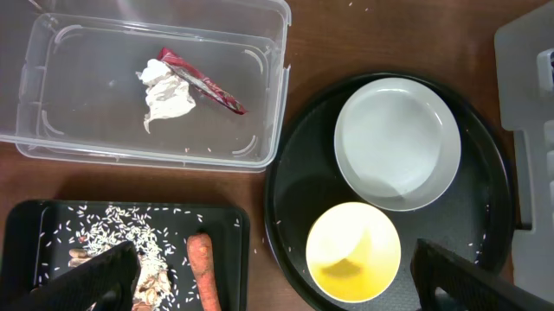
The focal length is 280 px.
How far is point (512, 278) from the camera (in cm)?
41.4
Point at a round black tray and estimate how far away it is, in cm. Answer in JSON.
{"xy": [466, 221], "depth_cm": 41.0}
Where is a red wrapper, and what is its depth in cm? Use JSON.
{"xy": [179, 66], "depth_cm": 35.4}
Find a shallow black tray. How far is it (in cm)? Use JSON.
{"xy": [37, 216], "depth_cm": 33.8}
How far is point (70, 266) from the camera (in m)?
0.34
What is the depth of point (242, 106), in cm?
38.8
